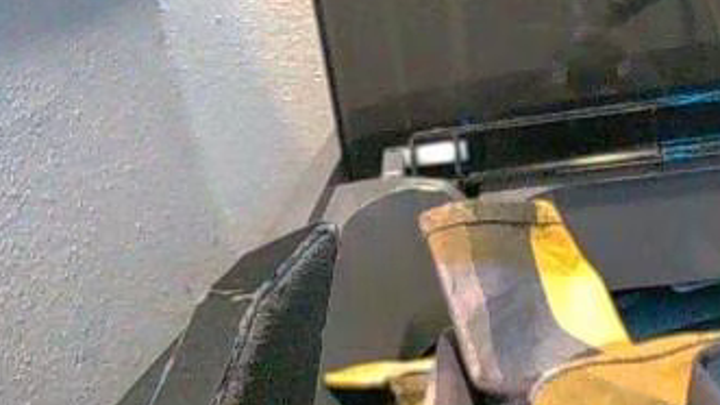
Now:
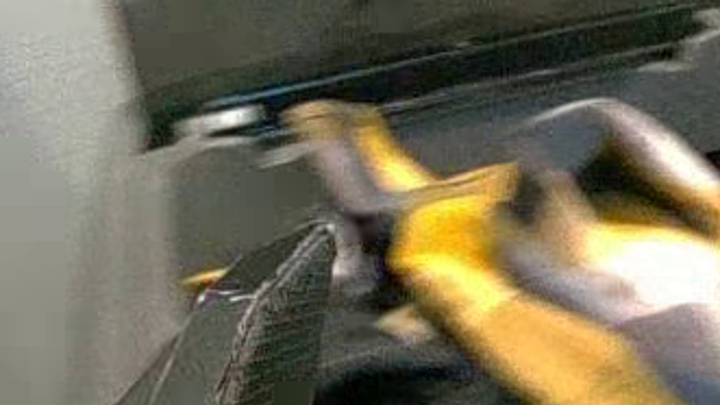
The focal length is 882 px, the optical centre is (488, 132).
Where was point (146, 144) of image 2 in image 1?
[343, 176]
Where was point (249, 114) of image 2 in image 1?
[464, 150]
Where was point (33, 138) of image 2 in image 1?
[285, 128]
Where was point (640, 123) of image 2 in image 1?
out of view
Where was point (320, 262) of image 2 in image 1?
on the gripper
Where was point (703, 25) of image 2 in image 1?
out of view
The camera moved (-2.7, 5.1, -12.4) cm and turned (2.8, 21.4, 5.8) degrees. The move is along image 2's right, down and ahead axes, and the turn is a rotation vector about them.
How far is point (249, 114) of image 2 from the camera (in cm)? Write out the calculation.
In image 1: (464, 150)
Lens distortion: small
Corrected for the turn = (464, 150) rotated by (-2.8, -21.4, -5.8) degrees = (119, 217)
Shift in x = 119 - 249 = -130 px
Pixels from centre = 119 - 488 = -369 px
Depth = (focal length * move right - pixels from centre * move ahead) / shift = (882 * (-2.7) - (-369) * (-12.4)) / (-130) = (-2381.4 - 4575.6) / (-130) = -6957 / (-130) = 53.5 cm
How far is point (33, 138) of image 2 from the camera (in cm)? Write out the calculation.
In image 1: (285, 128)
Lens distortion: small
Corrected for the turn = (285, 128) rotated by (-2.8, -21.4, -5.8) degrees = (-112, 218)
Shift in x = -112 - 33 = -145 px
Pixels from centre = -112 - 488 = -600 px
Depth = (focal length * move right - pixels from centre * move ahead) / shift = (882 * (-2.7) - (-600) * (-12.4)) / (-145) = (-2381.4 - 7440) / (-145) = -9821.4 / (-145) = 67.7 cm
